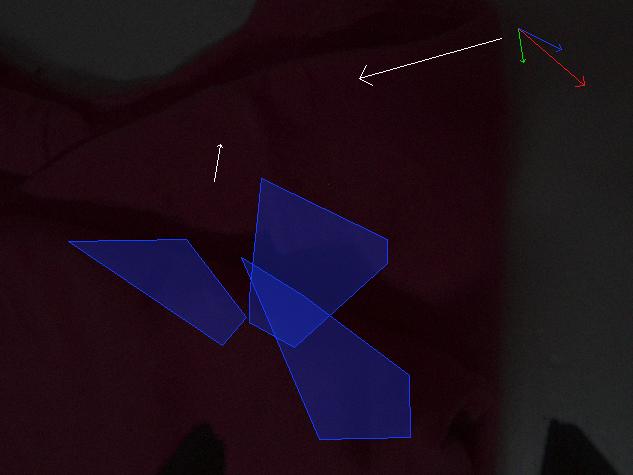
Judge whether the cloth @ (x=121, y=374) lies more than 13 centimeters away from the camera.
yes
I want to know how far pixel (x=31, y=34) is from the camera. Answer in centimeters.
21.3
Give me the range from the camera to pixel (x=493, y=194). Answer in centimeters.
14.0
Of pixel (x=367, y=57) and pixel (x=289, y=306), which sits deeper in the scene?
pixel (x=289, y=306)
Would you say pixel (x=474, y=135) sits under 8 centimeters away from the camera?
no
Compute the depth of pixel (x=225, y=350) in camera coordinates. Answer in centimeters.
16.9
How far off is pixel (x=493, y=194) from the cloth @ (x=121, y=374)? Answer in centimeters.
12.3
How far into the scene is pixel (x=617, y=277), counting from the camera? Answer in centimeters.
13.3
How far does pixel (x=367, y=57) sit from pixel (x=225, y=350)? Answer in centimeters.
8.4
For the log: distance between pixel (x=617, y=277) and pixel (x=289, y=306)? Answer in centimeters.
8.4
